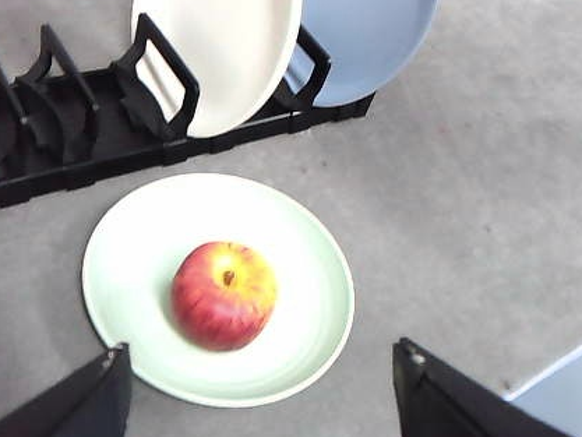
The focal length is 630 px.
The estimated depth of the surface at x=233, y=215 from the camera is 52.1 centimeters.
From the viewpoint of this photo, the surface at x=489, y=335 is 52.7 centimeters away.
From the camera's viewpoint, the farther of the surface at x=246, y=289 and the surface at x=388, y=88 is the surface at x=388, y=88.
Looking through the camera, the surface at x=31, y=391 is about 39.7 centimeters away.
